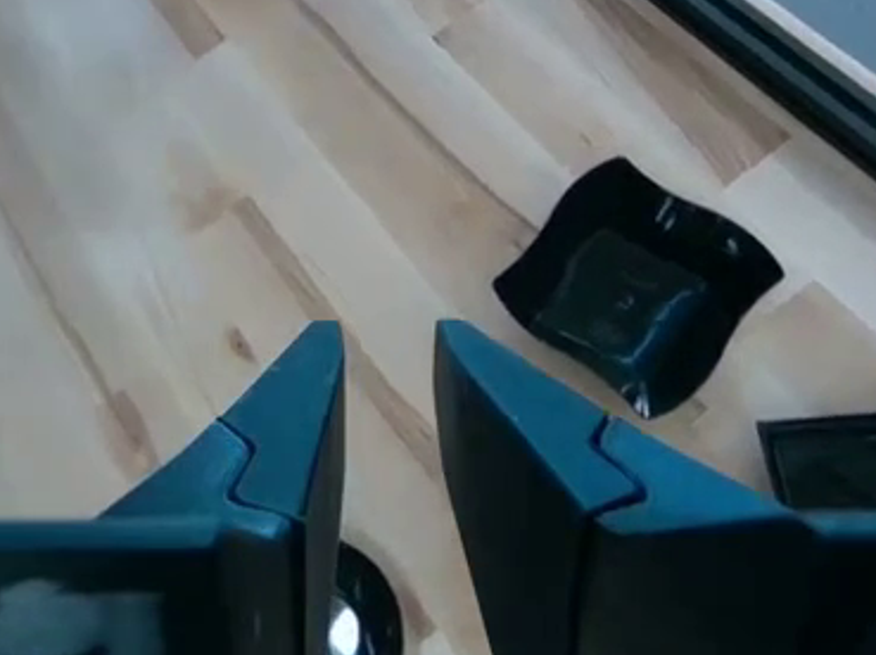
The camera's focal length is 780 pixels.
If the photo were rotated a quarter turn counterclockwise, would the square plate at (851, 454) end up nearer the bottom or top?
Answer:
top
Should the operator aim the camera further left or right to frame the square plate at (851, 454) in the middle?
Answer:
right
